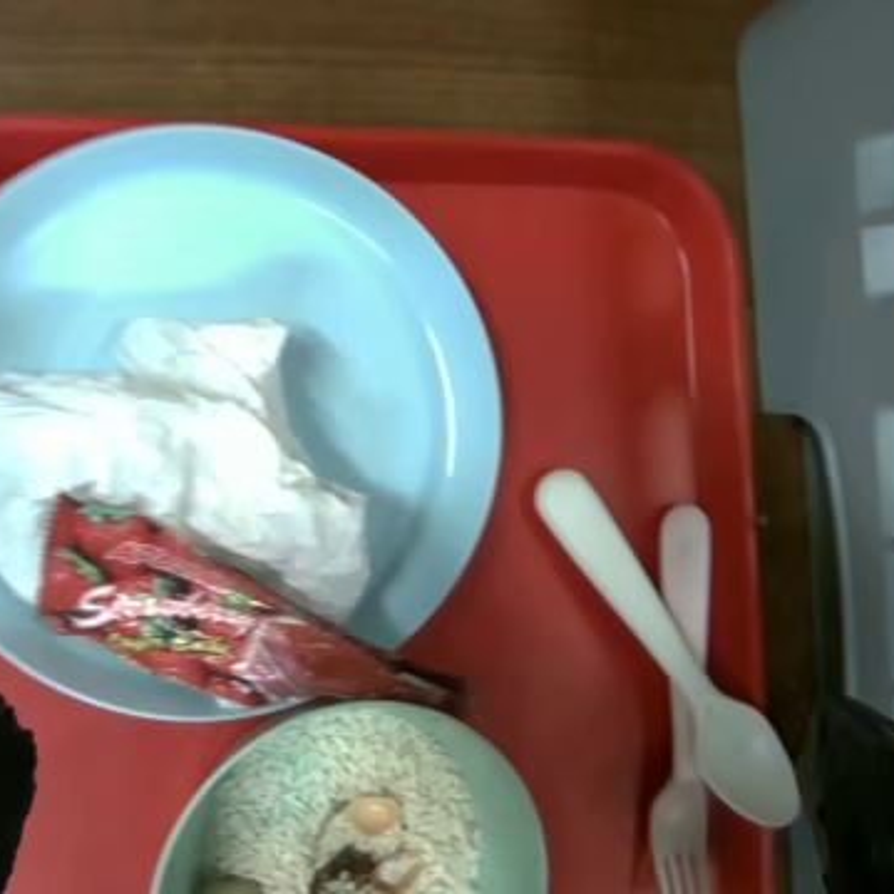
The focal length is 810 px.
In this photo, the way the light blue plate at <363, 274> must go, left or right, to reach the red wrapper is left.
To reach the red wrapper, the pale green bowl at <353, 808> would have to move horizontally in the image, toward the left.
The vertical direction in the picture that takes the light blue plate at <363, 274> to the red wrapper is down.
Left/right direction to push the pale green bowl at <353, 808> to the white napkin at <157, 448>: left.
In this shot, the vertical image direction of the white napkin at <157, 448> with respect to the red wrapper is up.
